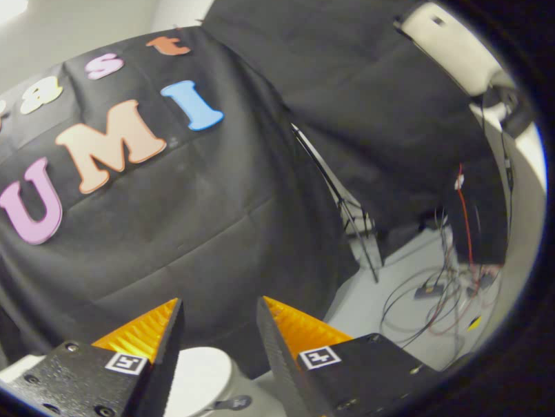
In camera coordinates, the thin dark stand at (x=349, y=216) has a depth of 106.9cm.
Weighing the surface at (x=357, y=85) against the surface at (x=109, y=273) for camera distance, the nearer is the surface at (x=109, y=273).
In this image, the depth of the surface at (x=224, y=266) is roughly 69.6cm.
Relative to the camera, the surface at (x=381, y=266) sits at a depth of 102.1cm.
Looking through the camera, the surface at (x=187, y=45) is about 82.5cm away.
